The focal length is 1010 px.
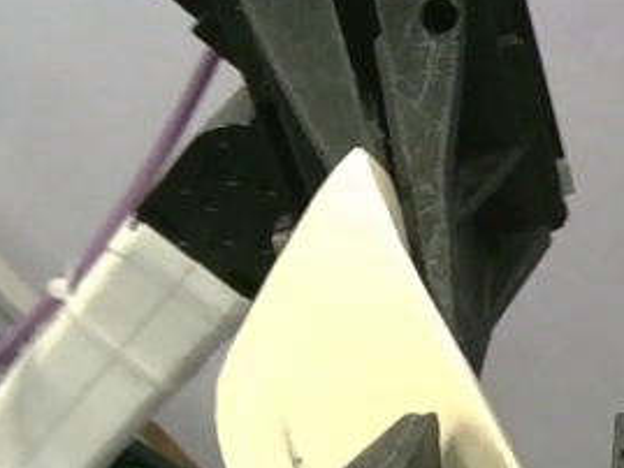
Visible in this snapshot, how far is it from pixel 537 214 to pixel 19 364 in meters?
0.264

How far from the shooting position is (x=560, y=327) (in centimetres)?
75.6

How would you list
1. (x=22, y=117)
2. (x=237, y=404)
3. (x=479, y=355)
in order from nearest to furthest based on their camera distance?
(x=479, y=355) < (x=237, y=404) < (x=22, y=117)

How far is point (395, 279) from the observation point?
17.6 centimetres

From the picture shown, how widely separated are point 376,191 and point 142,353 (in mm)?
245

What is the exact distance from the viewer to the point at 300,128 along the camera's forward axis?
246 mm

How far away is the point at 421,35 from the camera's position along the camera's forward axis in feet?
0.724

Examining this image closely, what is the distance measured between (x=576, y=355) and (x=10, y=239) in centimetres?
43.7

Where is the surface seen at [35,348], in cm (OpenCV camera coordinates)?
(-10.6, 4.7, 43.9)

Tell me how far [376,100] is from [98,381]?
0.806 ft

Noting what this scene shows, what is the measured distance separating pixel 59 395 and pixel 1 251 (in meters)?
0.426

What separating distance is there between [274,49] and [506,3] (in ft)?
0.212

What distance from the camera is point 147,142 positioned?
0.772 m

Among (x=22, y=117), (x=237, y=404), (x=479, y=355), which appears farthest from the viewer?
(x=22, y=117)

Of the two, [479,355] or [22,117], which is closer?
[479,355]

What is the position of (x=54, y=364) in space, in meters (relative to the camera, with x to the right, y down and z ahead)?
(-0.098, 0.053, 0.436)

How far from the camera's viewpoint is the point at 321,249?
0.201m

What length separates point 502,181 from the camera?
0.250 m

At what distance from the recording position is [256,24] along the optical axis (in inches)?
9.17

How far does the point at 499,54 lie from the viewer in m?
0.245

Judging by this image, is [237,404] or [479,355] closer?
[479,355]

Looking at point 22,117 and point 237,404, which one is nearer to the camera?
point 237,404

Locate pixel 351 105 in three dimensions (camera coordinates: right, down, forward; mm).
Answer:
(9, -27, 222)
